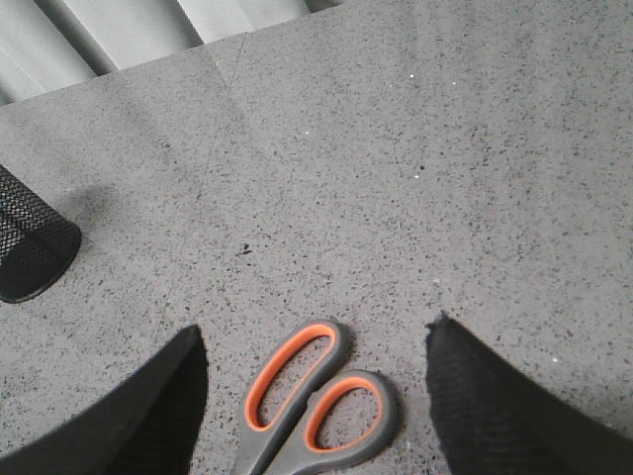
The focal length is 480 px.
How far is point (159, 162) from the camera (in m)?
0.443
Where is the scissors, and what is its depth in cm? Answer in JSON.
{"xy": [278, 447], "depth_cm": 24.1}
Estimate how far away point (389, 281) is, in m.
0.283
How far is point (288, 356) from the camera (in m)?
0.271
